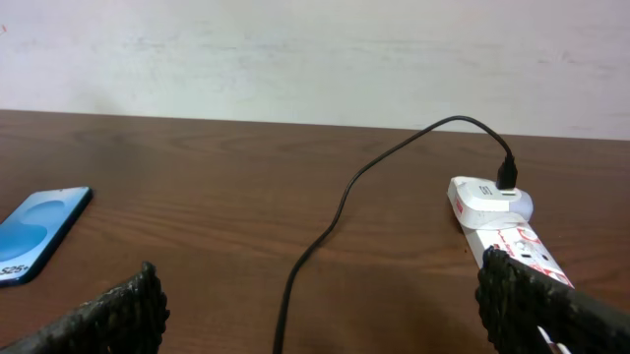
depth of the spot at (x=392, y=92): 58.1 cm
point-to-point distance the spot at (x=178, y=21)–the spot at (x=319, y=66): 26.2 cm
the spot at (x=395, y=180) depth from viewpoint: 45.5 cm
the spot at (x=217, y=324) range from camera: 26.7 cm
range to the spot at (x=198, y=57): 59.2 cm
